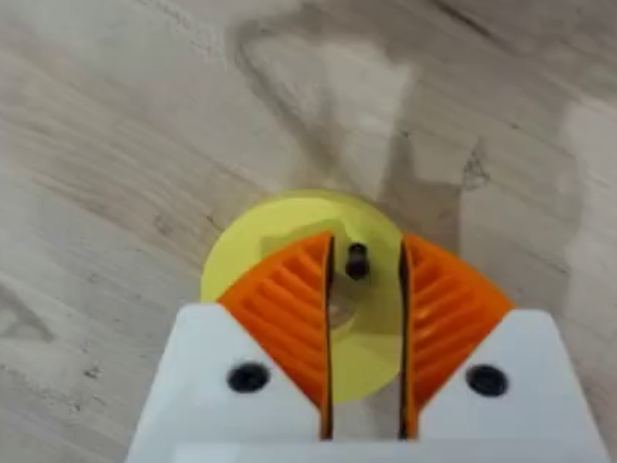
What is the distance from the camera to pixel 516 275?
0.222 m

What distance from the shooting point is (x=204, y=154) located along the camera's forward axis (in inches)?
9.00

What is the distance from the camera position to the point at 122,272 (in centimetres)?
24.8

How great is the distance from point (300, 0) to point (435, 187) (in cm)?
8.8

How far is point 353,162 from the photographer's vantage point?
22.0 cm

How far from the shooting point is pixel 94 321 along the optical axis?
256 mm

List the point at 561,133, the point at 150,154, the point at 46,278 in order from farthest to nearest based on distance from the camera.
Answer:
the point at 46,278 > the point at 150,154 > the point at 561,133

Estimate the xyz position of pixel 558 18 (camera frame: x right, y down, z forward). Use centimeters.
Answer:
(9.1, -7.8, 19.5)

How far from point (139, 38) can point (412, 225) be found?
0.427ft

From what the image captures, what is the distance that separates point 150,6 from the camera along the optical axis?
217mm

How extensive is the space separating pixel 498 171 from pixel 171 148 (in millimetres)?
132

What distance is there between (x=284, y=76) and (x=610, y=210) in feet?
0.454

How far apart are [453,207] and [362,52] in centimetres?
7.0

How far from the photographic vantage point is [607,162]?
0.205m

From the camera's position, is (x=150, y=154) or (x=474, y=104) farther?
(x=150, y=154)

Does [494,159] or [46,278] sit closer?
[494,159]

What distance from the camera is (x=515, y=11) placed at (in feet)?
0.646

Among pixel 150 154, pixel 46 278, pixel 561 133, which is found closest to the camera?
pixel 561 133

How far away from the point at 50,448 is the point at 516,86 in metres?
0.270

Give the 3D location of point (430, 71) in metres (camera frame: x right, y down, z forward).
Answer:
(0.046, -0.061, 0.207)

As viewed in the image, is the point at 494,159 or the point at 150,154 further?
the point at 150,154

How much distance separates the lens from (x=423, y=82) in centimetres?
20.8

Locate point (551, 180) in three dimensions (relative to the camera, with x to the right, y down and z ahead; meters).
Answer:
(0.095, -0.020, 0.210)
